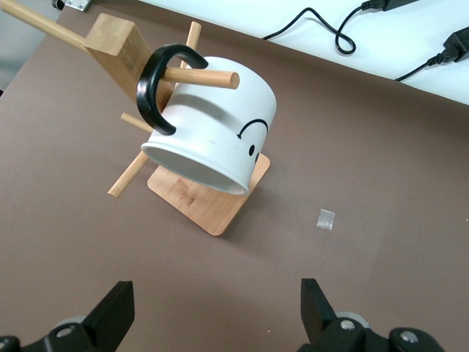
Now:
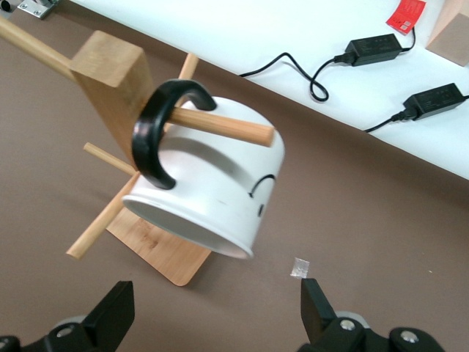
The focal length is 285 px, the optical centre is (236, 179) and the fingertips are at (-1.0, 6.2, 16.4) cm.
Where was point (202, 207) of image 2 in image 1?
[197, 147]
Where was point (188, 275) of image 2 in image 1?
[222, 226]
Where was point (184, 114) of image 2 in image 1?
[173, 72]
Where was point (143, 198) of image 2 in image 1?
[154, 143]
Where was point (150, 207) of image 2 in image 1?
[160, 150]
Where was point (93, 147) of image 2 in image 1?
[127, 116]
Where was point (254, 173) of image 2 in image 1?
[242, 118]
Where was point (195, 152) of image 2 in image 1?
[191, 104]
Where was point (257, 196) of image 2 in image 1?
[247, 138]
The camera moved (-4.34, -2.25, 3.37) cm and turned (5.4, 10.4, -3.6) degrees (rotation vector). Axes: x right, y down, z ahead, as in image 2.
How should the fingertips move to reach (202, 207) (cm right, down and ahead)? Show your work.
Match in image 1: (197, 147)
Lens distortion: small
With the camera's turn undone = (197, 147) rotated by (-5.4, -10.4, 3.6) degrees = (144, 169)
Parallax in x = 144 − 202 = -58 px
Pixels from centre = 144 − 236 = -92 px
Depth = (focal length × move right − pixels from centre × move ahead) / parallax = (285 × (-4.34) − (-92) × 3.37) / (-58) = (-1236.9 − (-310.04)) / (-58) = -926.86 / (-58) = 16.0 cm
Right of the camera = (x − centre x) × depth / focal length = (202 − 236) × 16.0 / 285 = -1.9 cm
Down from the camera = (y − centre y) × depth / focal length = (207 − 179) × 16.0 / 285 = 1.6 cm
From the fingertips = (right, down, depth) − fingertips = (-1.9, 1.6, 16.0) − (-1.0, 6.2, 16.4) = (-0.9, -4.6, -0.4) cm
Would the fingertips close on that exact spot? no
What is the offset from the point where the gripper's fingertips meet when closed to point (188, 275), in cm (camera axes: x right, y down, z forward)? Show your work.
Match in image 1: (222, 226)
Lens distortion: small
With the camera's turn undone = (222, 226) rotated by (-5.4, -10.4, 3.6) degrees = (164, 253)
Parallax in x = 164 − 188 = -24 px
Pixels from centre = 164 − 236 = -72 px
Depth = (focal length × move right − pixels from centre × move ahead) / parallax = (285 × (-4.34) − (-72) × 3.37) / (-24) = (-1236.9 − (-242.64)) / (-24) = -994.26 / (-24) = 41.4 cm
Right of the camera ≈ -7.1 cm
Down from the camera ≈ 14.1 cm
From the fingertips = (right, down, depth) − fingertips = (-7.1, 14.1, 41.4) − (-1.0, 6.2, 16.4) = (-6.1, 7.9, 25.0) cm
Would the fingertips close on that exact spot? no
